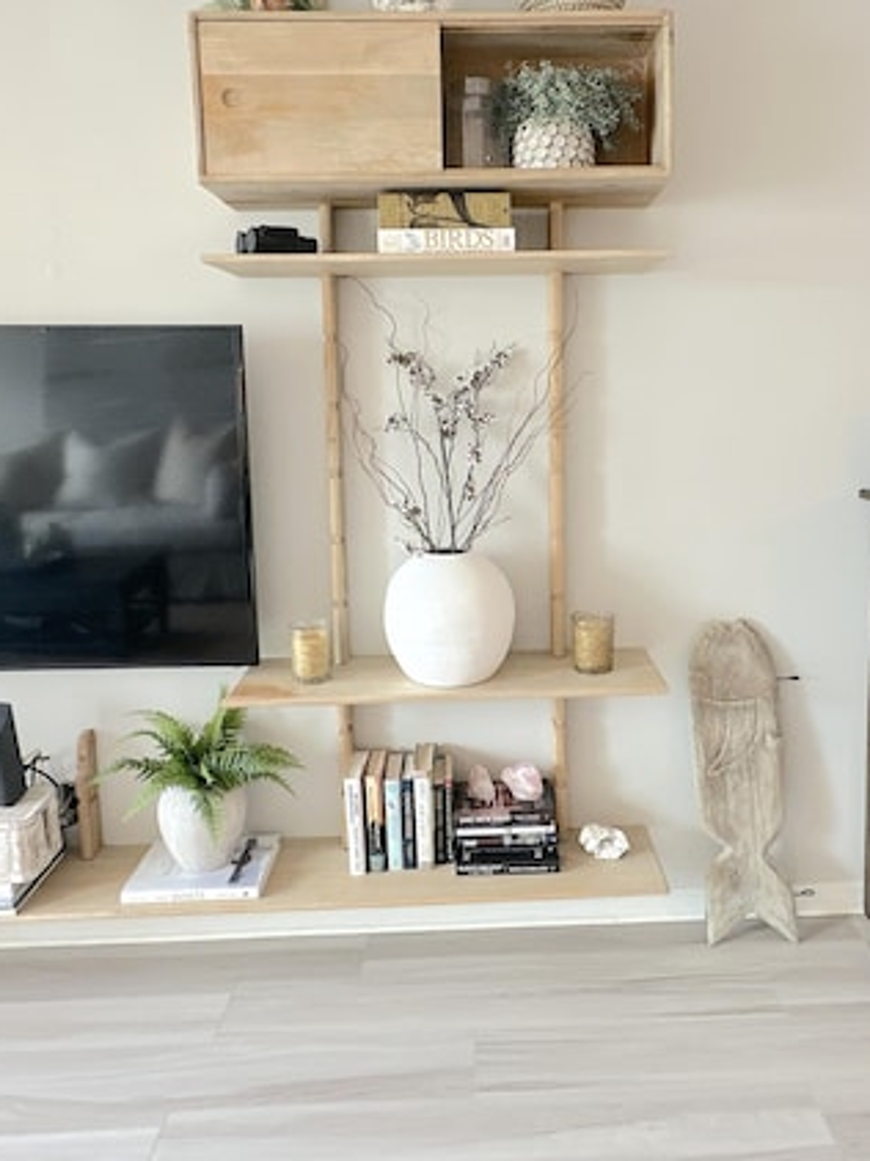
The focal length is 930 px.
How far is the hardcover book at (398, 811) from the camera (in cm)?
202.0
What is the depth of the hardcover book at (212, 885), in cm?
195.0
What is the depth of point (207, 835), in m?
1.965
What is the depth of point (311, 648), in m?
1.944
